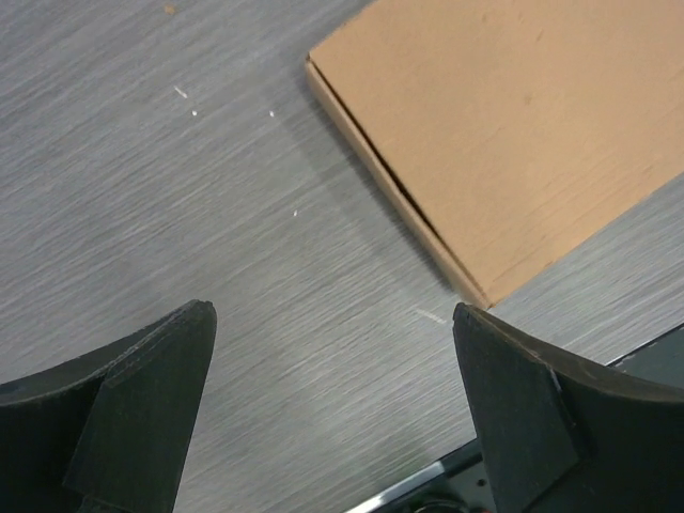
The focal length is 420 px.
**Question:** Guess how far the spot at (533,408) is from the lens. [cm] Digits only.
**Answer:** 8.9

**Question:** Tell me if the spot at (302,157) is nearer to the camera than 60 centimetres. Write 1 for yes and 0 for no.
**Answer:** 1

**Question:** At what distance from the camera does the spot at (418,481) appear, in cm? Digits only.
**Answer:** 32.1

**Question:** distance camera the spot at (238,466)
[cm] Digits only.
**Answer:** 32.2

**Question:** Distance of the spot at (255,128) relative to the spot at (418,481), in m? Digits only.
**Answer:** 0.292

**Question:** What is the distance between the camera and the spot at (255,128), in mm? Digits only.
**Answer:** 301

